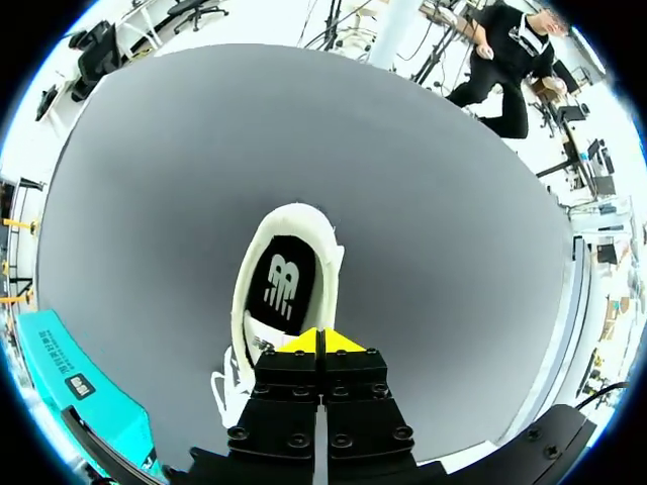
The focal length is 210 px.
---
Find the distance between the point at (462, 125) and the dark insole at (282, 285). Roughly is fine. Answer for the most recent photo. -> 15 inches.
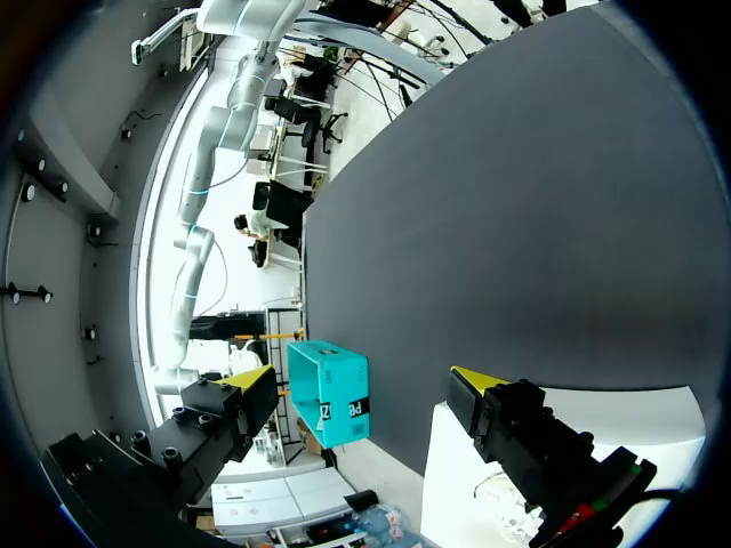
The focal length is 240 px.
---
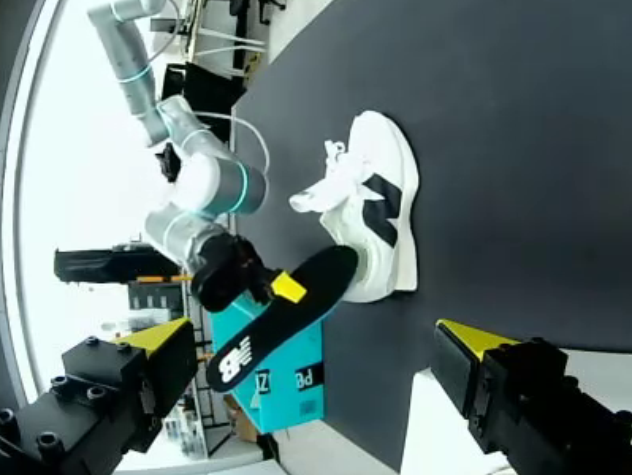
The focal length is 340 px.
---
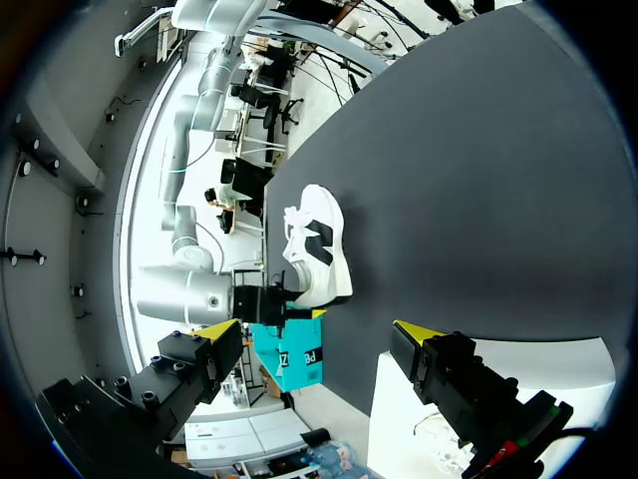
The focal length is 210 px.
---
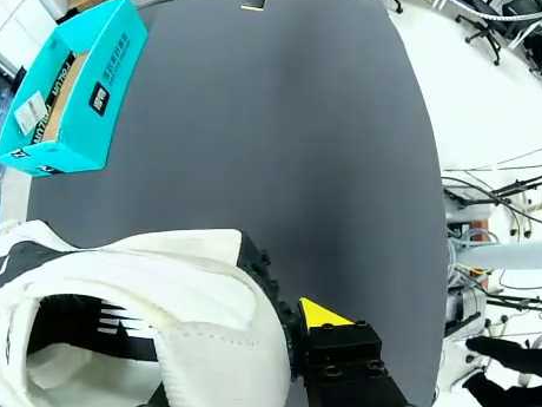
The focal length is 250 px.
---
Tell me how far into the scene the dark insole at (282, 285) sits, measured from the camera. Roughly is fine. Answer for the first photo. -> 8 inches.
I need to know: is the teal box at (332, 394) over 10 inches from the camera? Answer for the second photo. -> Yes.
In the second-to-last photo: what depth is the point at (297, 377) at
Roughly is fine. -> 24 inches.
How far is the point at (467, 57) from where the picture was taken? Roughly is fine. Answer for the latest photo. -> 58 inches.
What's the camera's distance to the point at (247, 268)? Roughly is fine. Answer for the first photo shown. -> 6 inches.
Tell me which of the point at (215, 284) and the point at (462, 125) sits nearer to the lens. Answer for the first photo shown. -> The point at (215, 284).
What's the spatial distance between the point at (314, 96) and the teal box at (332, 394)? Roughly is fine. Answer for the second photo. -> 200 inches.
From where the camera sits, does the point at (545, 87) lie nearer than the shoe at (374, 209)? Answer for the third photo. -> Yes.
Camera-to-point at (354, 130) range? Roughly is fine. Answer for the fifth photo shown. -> 17 inches.
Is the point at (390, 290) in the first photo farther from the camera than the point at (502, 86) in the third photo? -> No.
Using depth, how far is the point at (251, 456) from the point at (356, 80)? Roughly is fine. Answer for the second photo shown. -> 225 inches.
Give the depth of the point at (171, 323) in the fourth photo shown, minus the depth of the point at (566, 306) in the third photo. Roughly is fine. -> 94 inches.
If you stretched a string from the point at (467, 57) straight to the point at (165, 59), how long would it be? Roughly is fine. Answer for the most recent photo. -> 99 inches.
